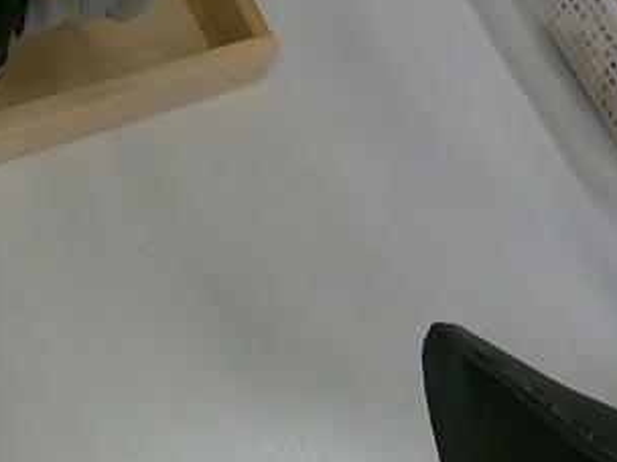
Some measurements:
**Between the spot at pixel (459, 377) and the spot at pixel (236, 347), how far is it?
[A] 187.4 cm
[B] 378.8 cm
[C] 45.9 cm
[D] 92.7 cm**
[C]

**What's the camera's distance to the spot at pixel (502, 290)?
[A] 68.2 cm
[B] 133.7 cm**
[A]

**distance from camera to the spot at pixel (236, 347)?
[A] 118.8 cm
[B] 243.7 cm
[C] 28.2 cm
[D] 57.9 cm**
[D]

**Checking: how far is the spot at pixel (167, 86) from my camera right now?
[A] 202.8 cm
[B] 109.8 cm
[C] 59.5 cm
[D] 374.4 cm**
[C]

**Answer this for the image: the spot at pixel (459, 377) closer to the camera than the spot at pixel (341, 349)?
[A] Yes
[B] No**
[A]

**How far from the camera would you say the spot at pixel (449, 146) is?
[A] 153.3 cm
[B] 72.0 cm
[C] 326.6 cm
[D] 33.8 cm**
[B]

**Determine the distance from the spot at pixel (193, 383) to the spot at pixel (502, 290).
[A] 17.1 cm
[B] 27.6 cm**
[B]

